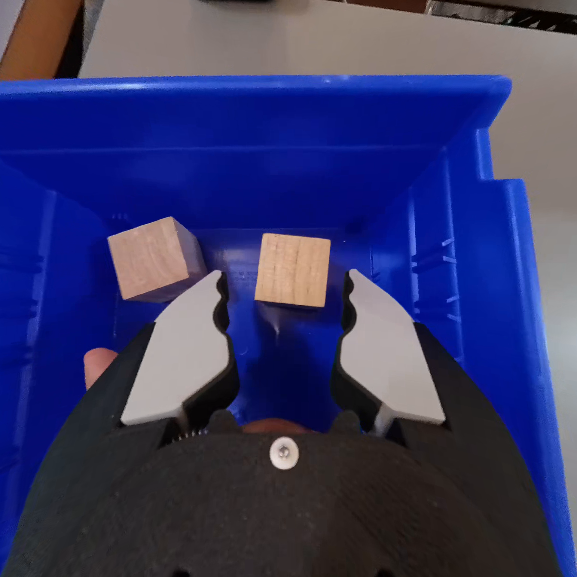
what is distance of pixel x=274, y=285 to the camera About 0.134 meters.
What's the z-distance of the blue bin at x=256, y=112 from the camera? About 0.089 meters.
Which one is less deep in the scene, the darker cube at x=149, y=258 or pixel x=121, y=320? The darker cube at x=149, y=258.
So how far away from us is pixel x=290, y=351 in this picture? About 0.168 meters.
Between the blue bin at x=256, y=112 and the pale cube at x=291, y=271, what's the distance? About 0.073 meters.
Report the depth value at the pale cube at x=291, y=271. About 0.135 meters.
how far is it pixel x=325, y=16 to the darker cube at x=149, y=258 About 0.246 meters.
